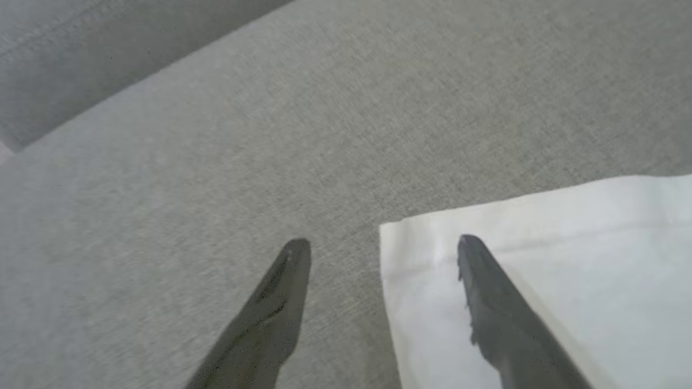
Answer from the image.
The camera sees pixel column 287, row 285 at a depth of 0.089 meters.
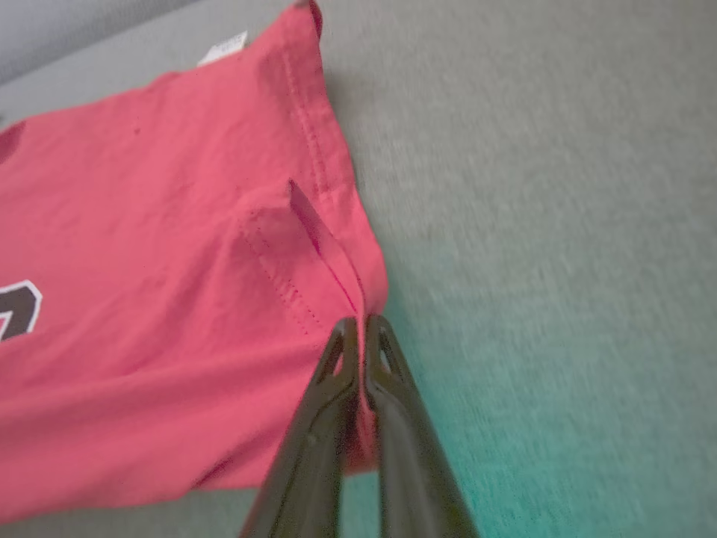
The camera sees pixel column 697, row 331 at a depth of 0.113 meters.
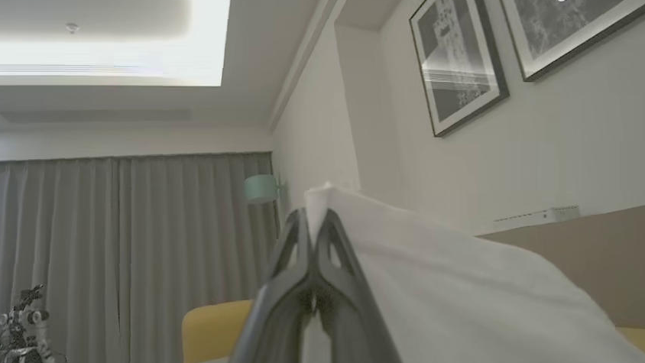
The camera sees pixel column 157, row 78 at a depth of 2.808 meters.
